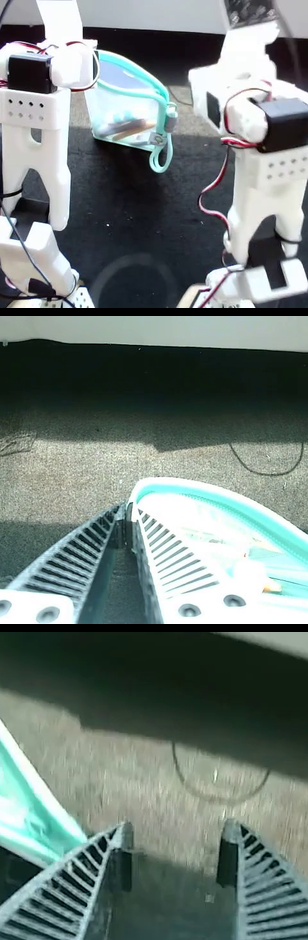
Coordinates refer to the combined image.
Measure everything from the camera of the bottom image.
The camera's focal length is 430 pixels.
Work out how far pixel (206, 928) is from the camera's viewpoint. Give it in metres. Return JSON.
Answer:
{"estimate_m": 0.356}
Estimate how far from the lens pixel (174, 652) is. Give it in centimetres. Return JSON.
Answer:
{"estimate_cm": 46.1}
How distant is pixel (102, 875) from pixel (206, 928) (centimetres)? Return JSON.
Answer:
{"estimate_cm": 26.6}
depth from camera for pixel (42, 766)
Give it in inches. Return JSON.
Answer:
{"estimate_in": 16.0}
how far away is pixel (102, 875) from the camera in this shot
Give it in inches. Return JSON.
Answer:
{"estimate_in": 4.4}
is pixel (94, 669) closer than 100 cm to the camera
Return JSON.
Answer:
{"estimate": true}
